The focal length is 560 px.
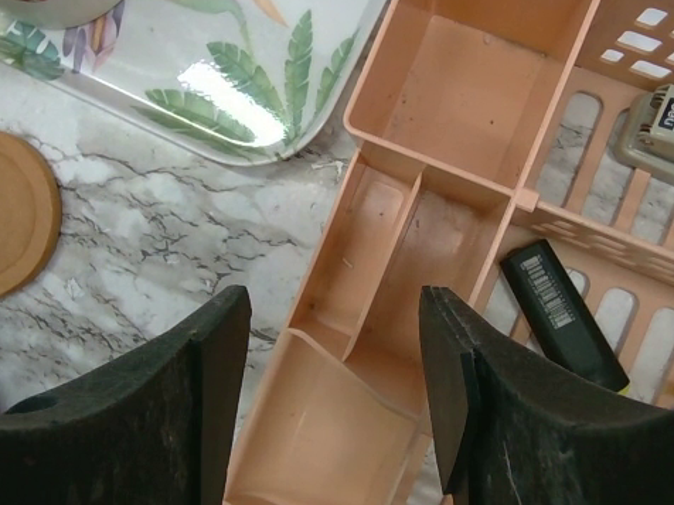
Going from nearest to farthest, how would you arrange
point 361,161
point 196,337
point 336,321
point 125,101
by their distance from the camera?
point 196,337, point 361,161, point 336,321, point 125,101

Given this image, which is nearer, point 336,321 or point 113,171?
point 336,321

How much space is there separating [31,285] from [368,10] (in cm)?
22.4

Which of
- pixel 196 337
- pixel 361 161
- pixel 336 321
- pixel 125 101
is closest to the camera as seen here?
pixel 196 337

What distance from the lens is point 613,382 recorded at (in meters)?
0.24

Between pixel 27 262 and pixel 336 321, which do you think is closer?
pixel 336 321

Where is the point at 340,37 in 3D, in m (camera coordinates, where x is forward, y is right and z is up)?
(0.269, 0.002, 0.106)

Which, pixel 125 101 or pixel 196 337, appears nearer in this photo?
pixel 196 337

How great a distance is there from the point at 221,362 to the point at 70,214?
216 millimetres

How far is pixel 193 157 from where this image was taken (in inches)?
11.25

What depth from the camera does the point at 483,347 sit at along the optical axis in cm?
9.8

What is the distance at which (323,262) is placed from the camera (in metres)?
0.25

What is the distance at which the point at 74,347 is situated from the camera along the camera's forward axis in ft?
0.97

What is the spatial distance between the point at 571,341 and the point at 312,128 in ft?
0.50

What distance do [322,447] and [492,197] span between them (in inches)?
5.30

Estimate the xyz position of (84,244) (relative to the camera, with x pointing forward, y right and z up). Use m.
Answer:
(0.295, -0.131, 0.005)

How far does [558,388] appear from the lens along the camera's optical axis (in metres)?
0.08

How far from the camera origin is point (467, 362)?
9.2cm

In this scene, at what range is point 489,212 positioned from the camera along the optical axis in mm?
234

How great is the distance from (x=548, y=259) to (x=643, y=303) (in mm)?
52

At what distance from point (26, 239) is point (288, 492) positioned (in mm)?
183

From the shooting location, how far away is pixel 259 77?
0.28 metres

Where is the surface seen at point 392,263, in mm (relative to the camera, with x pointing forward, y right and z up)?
(262, 26, -5)
